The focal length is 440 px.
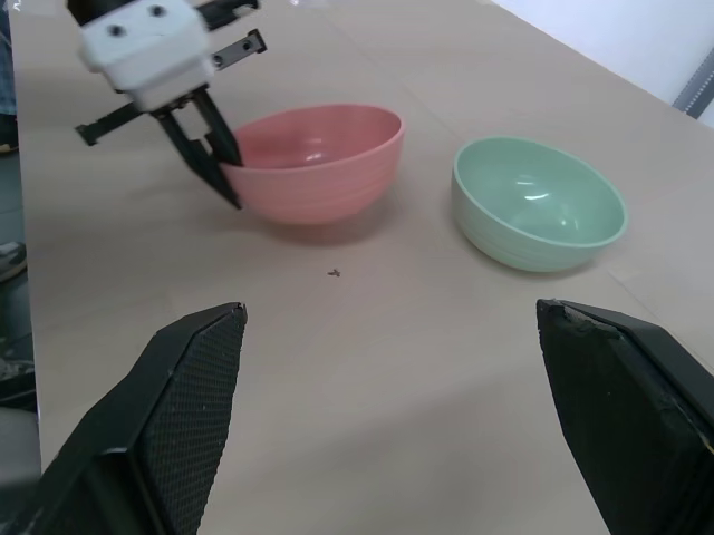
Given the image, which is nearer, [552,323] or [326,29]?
[552,323]

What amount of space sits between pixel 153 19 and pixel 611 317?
0.214m

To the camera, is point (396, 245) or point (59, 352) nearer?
point (59, 352)

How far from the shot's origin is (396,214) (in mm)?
367

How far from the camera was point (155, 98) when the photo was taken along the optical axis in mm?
220

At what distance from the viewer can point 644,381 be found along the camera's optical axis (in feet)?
0.211

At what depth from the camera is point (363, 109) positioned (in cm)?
34.5

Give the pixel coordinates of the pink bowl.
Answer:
(324, 162)

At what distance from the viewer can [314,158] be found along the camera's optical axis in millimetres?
361

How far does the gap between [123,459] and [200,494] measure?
2.2 cm

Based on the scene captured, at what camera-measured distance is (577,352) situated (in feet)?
0.269

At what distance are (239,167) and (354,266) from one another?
0.105 meters

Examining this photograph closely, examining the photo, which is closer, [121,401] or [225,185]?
[121,401]

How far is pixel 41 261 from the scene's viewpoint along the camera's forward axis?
0.949ft

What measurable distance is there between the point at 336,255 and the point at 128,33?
0.185 meters

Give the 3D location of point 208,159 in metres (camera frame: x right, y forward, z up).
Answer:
(-0.092, 0.282, 0.069)

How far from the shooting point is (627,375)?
0.067 m

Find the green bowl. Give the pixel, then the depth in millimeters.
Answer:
(537, 202), 386 millimeters

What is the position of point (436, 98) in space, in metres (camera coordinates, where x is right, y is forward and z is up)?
(0.103, 0.529, 0.204)
